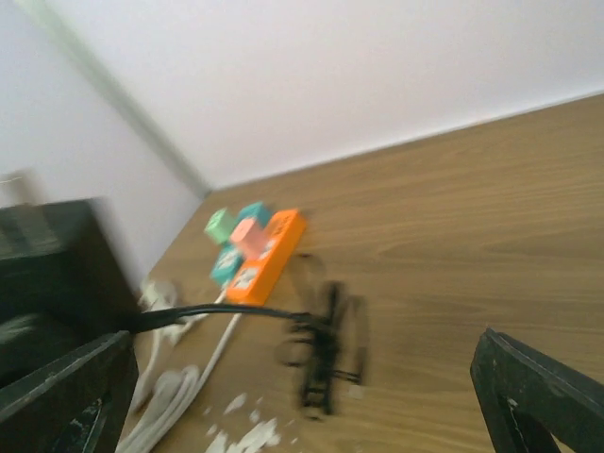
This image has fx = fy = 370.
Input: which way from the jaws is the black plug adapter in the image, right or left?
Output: left
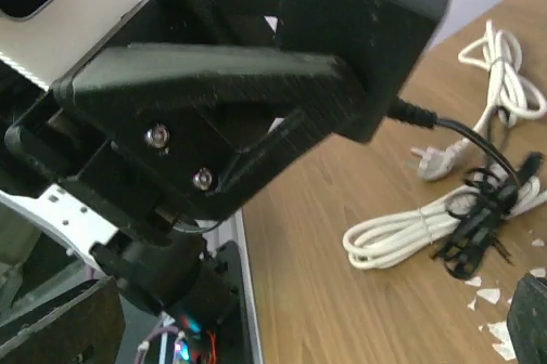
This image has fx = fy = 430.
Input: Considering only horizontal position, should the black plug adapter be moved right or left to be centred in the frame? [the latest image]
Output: left
